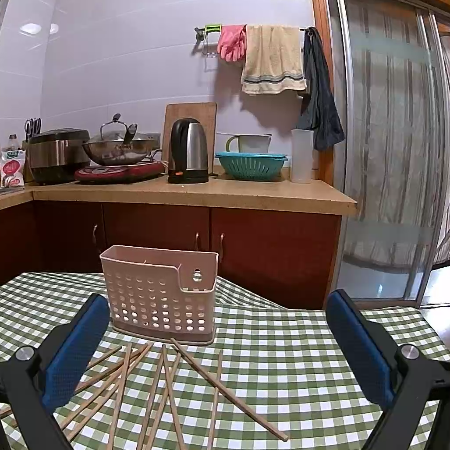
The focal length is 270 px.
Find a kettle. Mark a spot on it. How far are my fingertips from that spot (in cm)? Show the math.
Where the fingertips would meet: at (218, 295), depth ≈ 12.9 cm
Kettle: at (188, 165), depth ≈ 91.4 cm
Ahead = object depth − fingertip depth = 91.4 − 12.9 = 78.5 cm
Right of the fingertips ≈ -9.7 cm
Down from the fingertips ≈ -22.8 cm
Straight-line distance = √(ahead² + right² + down²) = √(78.5² + (-9.7)² + (-22.8)²) = 82.3 cm
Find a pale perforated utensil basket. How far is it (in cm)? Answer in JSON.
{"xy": [159, 292], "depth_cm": 39.4}
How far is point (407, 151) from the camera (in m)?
1.30
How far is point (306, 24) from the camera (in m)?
1.03
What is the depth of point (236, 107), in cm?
121.5
